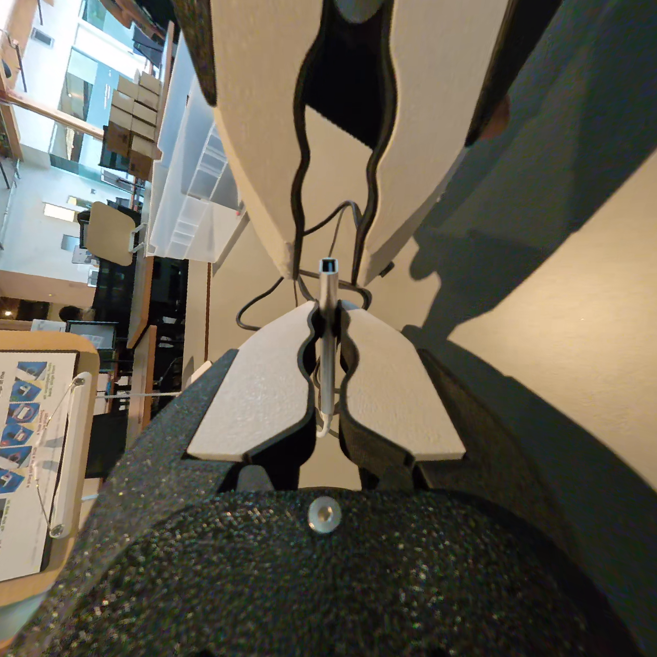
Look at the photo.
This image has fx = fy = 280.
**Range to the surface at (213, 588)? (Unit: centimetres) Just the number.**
4.1

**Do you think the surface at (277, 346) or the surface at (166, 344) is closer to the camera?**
surface at (277, 346)

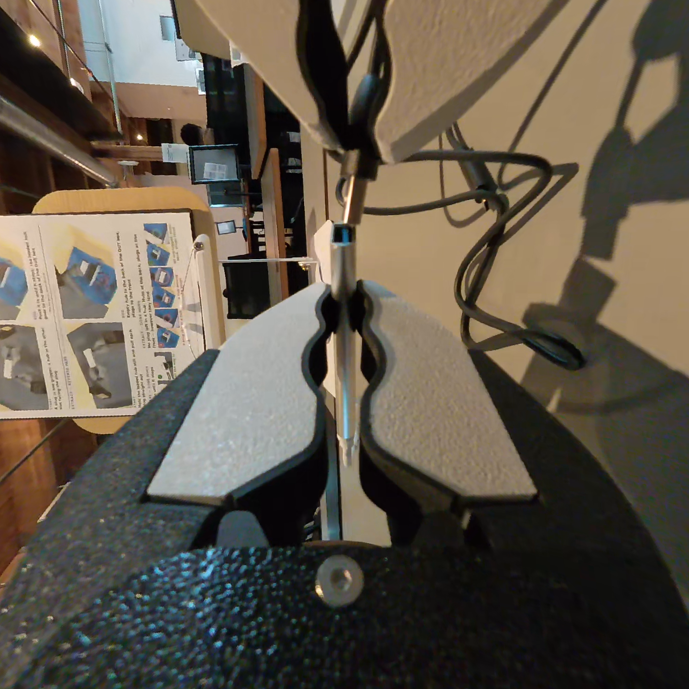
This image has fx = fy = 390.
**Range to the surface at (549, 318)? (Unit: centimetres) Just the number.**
14.8

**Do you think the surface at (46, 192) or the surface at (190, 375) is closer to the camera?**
surface at (190, 375)

